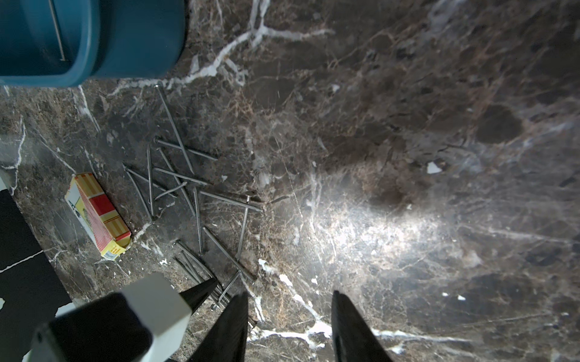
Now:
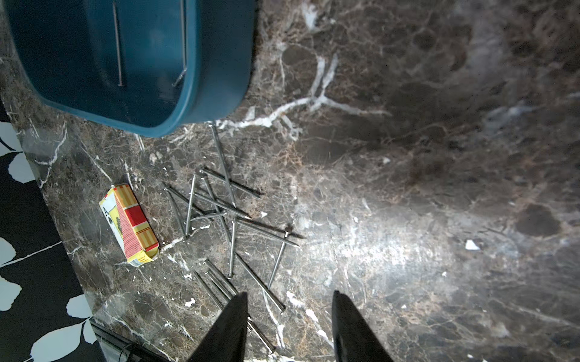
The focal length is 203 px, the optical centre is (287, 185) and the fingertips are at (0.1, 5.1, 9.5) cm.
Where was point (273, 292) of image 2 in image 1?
[245, 262]
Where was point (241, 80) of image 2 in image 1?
[175, 24]
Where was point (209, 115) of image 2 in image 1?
[143, 69]
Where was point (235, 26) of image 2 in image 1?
out of view
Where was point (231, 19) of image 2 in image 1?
out of view
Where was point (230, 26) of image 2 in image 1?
out of view
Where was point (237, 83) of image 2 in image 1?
[169, 27]
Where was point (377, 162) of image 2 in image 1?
[327, 92]
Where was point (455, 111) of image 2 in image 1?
[399, 12]
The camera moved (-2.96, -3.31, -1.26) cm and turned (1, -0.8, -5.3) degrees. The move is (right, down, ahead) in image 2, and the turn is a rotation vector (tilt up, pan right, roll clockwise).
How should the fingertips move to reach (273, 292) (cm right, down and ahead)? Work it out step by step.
In image 1: (245, 262)
Lens distortion: small
Corrected for the turn = (245, 262) rotated by (-1, 0.8, 5.3) degrees = (241, 262)
Disparity in x = 241 - 273 = -32 px
Pixels from centre = 241 - 287 = -46 px
Depth = (focal length · move right - pixels from centre · move ahead) / disparity = (203 · (-2.96) - (-46) · (-1.26)) / (-32) = (-600.88 - 57.96) / (-32) = -658.84 / (-32) = 20.6 cm
Right of the camera ≈ -1.3 cm
Down from the camera ≈ 10.1 cm
From the fingertips = (right, down, depth) - fingertips = (-1.3, 10.1, 20.6) - (0.1, 5.1, 9.5) = (-1.4, 5.0, 11.1) cm
Between the fingers? no
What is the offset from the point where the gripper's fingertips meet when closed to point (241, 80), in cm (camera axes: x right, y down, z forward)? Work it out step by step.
In image 1: (175, 24)
Lens distortion: small
Corrected for the turn = (175, 24) rotated by (-1, 0.8, 5.3) degrees = (195, 22)
Disparity in y = 22 - 80 = -58 px
Pixels from centre = 22 - 185 = -163 px
Depth = (focal length · move down - pixels from centre · move ahead) / disparity = (203 · (-3.31) - (-163) · (-1.26)) / (-58) = (-671.93 - 205.38) / (-58) = -877.31 / (-58) = 15.1 cm
Right of the camera ≈ -3.4 cm
Down from the camera ≈ -7.3 cm
From the fingertips = (right, down, depth) - fingertips = (-3.4, -7.3, 15.1) - (0.1, 5.1, 9.5) = (-3.5, -12.4, 5.6) cm
Between the fingers? no
